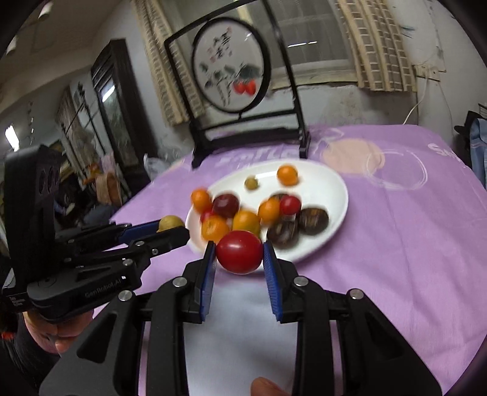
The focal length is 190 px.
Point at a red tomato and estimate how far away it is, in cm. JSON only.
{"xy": [239, 250], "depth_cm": 10.9}
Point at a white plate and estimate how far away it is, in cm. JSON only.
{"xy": [320, 187], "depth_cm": 29.3}
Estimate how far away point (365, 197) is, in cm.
25.4
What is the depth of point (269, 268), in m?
0.093
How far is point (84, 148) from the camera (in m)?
1.640
